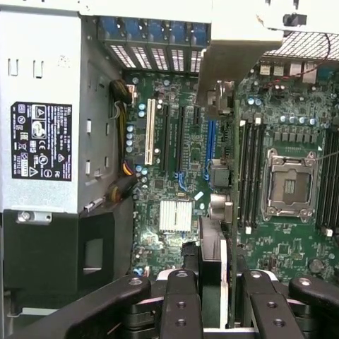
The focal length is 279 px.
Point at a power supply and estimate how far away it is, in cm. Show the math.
Pixel: (42, 140)
Edges: (58, 17), (58, 212)
Apparent size = 212 − 17 = 195 px
True size ≈ 16.1 cm
Depth = focal length × true size / apparent size = 279 × 16.1 / 195 = 23.0 cm
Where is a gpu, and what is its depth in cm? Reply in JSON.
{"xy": [212, 258], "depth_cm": 12.0}
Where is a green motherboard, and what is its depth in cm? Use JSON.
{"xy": [183, 177], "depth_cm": 38.3}
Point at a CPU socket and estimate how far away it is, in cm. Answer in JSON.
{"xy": [290, 184], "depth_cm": 38.8}
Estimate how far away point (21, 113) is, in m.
0.23
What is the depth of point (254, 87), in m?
0.37
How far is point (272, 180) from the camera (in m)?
0.39
